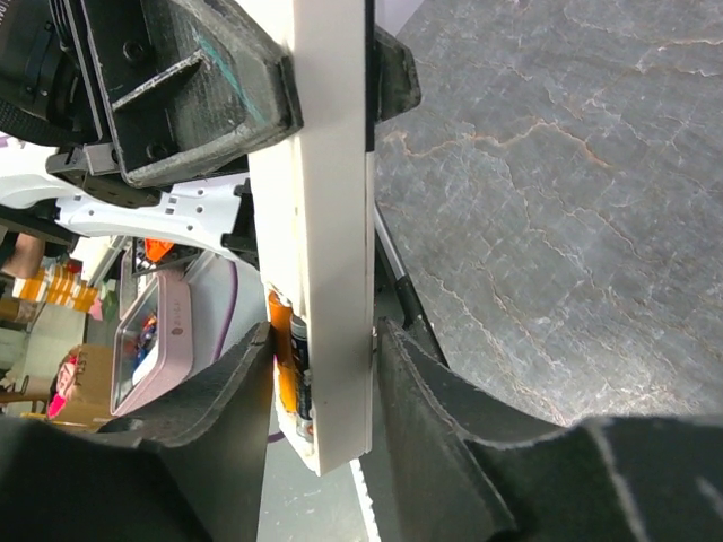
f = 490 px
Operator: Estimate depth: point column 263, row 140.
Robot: Measured from the camera, point column 263, row 140 is 104 millimeters away.
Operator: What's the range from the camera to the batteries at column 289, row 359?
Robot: The camera sees the batteries at column 289, row 359 at a depth of 141 millimeters.
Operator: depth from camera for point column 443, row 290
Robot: The distance between the lens and point column 443, row 290 is 433 millimeters.
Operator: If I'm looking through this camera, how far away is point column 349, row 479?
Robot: The estimated depth of point column 349, row 479 from the camera is 443 millimeters.
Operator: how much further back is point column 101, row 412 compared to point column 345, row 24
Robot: The extra depth of point column 101, row 412 over point column 345, row 24 is 2470 millimeters.
